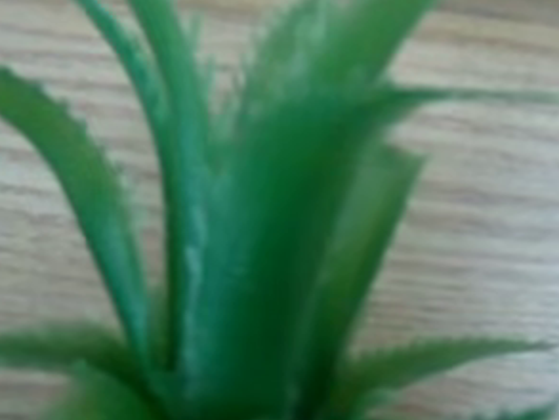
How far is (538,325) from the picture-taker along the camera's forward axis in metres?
0.122

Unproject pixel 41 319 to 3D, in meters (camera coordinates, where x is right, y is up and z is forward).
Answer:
(-0.040, -0.019, 0.127)

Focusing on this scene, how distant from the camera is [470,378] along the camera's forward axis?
0.122m

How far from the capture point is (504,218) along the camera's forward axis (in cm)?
12.4

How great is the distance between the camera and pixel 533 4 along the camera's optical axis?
4.74 inches

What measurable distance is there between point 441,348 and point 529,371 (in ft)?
0.052

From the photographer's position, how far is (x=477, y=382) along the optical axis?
121 mm

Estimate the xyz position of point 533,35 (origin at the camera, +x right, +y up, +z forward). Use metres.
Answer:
(0.044, 0.030, 0.127)

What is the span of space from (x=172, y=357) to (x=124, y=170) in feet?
0.174

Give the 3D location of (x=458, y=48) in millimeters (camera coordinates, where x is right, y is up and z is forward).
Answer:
(31, 27, 127)

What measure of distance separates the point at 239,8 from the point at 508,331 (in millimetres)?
72

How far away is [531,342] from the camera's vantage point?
122 mm

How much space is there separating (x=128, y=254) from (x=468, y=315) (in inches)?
2.46

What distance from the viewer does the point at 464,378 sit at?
122 millimetres

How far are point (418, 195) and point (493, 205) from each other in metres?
0.013

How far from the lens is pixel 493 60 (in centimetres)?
12.7

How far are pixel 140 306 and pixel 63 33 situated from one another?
66 mm

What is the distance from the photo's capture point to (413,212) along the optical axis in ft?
0.411
